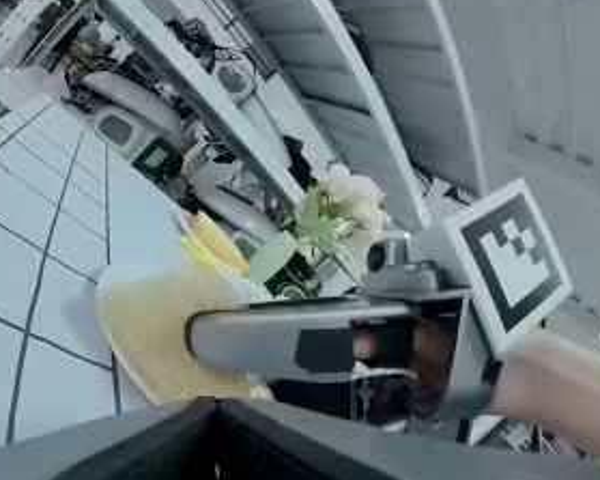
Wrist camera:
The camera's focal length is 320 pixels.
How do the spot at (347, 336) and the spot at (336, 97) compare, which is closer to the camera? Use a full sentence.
Looking at the spot at (347, 336) and the spot at (336, 97), what sits nearer the lens is the spot at (347, 336).

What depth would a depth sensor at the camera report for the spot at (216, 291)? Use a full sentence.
From the lens, the spot at (216, 291) is about 16.7 centimetres away.

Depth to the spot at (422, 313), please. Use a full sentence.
In this image, the depth of the spot at (422, 313) is roughly 15.2 centimetres.

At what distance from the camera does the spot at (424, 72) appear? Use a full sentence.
The distance from the camera to the spot at (424, 72) is 137.3 centimetres.

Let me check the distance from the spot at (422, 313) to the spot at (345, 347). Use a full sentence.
The segment joining the spot at (422, 313) and the spot at (345, 347) has a length of 4.1 centimetres.

